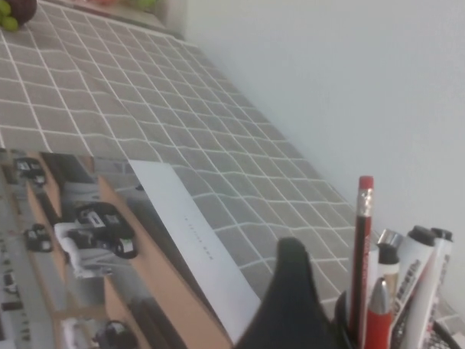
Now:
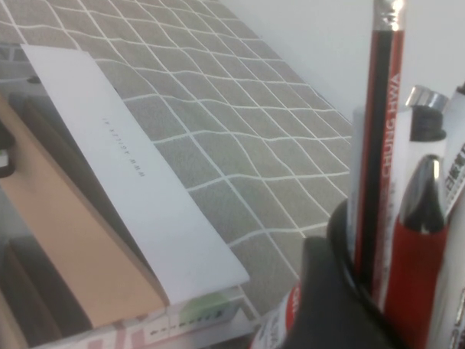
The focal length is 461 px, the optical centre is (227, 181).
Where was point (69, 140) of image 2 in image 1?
[165, 232]
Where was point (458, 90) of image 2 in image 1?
[408, 234]
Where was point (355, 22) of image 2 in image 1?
[364, 136]
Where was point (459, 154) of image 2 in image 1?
[409, 270]
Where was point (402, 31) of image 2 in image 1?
[370, 217]
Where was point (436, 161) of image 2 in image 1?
[384, 282]
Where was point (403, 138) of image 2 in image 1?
[374, 262]
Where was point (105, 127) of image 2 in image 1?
[186, 222]
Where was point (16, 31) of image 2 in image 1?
[117, 144]
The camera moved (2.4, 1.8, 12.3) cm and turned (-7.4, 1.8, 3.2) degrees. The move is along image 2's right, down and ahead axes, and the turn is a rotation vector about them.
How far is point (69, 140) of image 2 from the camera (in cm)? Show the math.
Same point in image 1: (165, 232)
Lens distortion: small
Corrected for the turn = (165, 232) rotated by (7.4, -1.8, -3.2) degrees = (152, 176)
Parallax in x = 152 − 69 = 83 px
Pixels from centre = 152 − 227 = -75 px
Depth = (focal length × move right − pixels from centre × move ahead) / parallax = (461 × 2.4 − (-75) × 12.3) / 83 = (1106.4 − (-922.5)) / 83 = 2028.9 / 83 = 24.4 cm
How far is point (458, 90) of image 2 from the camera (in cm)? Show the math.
Same point in image 1: (408, 234)
Lens distortion: small
Corrected for the turn = (408, 234) rotated by (7.4, -1.8, -3.2) degrees = (392, 164)
Parallax in y = 164 − 90 = 74 px
Pixels from centre = 164 − 181 = -17 px
Depth = (focal length × move down − pixels from centre × move ahead) / parallax = (461 × 1.8 − (-17) × 12.3) / 74 = (829.8 − (-209.1)) / 74 = 1038.9 / 74 = 14.0 cm
